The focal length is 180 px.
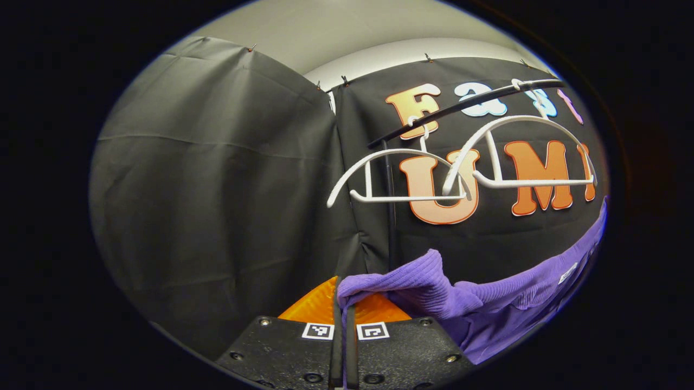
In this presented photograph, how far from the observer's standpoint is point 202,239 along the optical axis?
0.280 m

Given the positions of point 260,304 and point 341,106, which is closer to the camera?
point 260,304

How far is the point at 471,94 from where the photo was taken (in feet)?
1.533

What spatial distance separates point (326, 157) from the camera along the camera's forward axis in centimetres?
75.4

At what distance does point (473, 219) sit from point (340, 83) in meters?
1.132

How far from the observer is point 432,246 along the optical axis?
60.9 cm

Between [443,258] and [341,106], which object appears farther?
[341,106]

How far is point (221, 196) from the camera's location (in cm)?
34.3

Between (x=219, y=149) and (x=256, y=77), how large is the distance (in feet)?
1.307

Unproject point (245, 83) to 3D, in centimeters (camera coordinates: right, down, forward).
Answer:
(-35.4, -45.6, 40.1)

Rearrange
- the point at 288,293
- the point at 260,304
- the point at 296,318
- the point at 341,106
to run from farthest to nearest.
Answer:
the point at 341,106
the point at 288,293
the point at 260,304
the point at 296,318

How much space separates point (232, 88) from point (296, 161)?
39.4 centimetres

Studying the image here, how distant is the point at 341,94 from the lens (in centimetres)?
90.2

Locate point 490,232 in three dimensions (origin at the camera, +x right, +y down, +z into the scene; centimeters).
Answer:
(54.1, 15.1, 46.3)

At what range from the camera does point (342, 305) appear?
0.086 m

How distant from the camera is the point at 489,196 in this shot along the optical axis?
1.553 feet

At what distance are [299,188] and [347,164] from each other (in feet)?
1.173

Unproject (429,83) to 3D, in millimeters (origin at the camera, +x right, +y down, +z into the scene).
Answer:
(401, -622, 586)

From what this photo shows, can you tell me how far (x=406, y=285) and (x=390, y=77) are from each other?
102.7cm

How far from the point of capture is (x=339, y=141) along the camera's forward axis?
882mm

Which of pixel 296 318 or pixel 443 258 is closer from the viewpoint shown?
pixel 296 318

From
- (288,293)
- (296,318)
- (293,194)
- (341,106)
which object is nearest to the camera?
(296,318)

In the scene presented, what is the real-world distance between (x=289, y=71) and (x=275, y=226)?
838 millimetres
